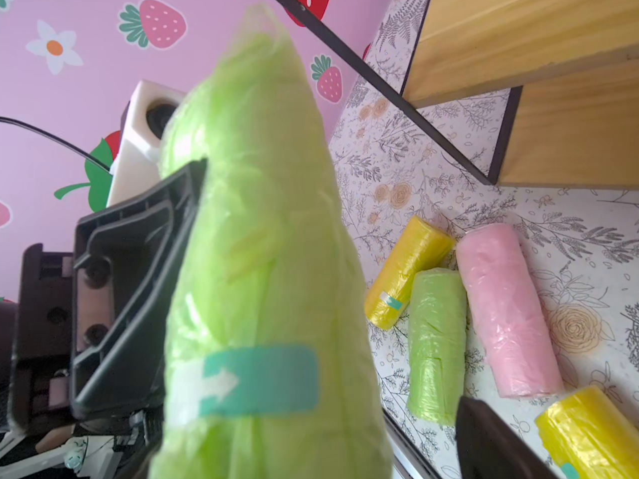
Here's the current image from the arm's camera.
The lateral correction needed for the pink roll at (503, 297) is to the right.
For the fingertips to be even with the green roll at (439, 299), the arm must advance 22 centimetres.
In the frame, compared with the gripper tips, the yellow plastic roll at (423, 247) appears higher.
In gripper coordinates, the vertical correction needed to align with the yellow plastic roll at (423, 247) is 10 centimetres down.
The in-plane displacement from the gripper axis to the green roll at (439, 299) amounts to 11 centimetres to the right and 12 centimetres down.
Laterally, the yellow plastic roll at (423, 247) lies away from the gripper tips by 10 centimetres to the right.
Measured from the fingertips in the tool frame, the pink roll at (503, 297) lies 15 centimetres to the right, 9 centimetres down and 18 centimetres forward.
